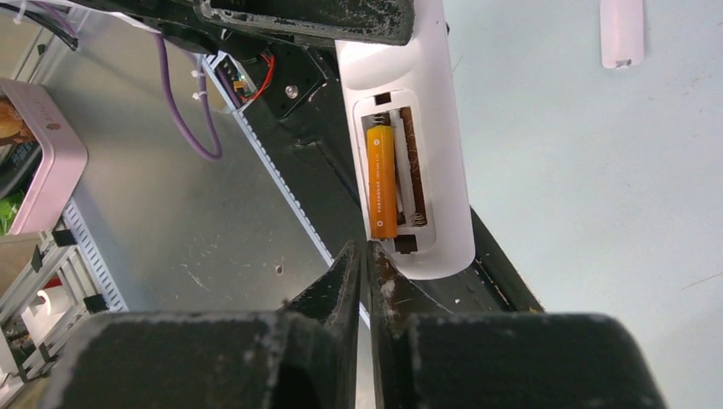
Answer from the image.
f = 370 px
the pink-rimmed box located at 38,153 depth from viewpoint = 53.1cm.
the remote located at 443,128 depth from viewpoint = 13.4cm.
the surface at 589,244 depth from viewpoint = 30.2cm.
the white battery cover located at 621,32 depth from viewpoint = 28.0cm.
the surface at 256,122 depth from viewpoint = 42.4cm.
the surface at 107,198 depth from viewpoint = 54.7cm.
